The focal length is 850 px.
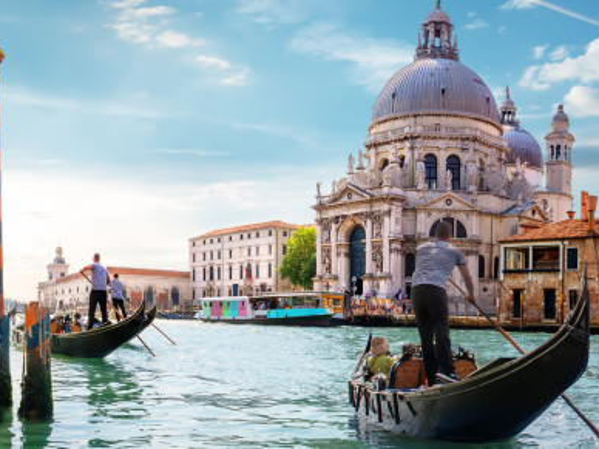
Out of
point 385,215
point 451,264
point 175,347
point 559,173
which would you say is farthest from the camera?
point 559,173

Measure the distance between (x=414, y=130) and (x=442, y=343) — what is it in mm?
42341

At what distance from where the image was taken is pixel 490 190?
4935cm

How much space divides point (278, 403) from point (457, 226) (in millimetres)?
38147

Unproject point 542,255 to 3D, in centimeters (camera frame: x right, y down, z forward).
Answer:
(953, 121, 3407)

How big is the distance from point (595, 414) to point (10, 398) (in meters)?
6.06

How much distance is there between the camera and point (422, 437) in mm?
7183

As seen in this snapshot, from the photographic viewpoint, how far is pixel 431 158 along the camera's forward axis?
162 feet

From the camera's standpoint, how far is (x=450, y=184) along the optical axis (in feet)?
155

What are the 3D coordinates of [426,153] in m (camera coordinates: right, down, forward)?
(7.23, -4.04, 48.91)

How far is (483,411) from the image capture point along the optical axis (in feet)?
22.0

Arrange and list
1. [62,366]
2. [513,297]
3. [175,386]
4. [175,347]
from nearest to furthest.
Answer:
[175,386], [62,366], [175,347], [513,297]

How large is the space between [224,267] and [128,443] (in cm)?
6395

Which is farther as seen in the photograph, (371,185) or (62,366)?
(371,185)

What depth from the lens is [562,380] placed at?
6.39 m

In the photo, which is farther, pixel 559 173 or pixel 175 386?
pixel 559 173

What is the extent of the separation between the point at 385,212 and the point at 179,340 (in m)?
22.3

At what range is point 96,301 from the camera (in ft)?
47.7

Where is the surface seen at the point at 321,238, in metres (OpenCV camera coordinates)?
(1.29, 0.81, 49.65)

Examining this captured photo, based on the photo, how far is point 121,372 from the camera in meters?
13.5

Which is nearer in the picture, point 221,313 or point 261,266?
point 221,313

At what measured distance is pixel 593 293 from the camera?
102 feet

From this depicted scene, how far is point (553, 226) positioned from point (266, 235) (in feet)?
110
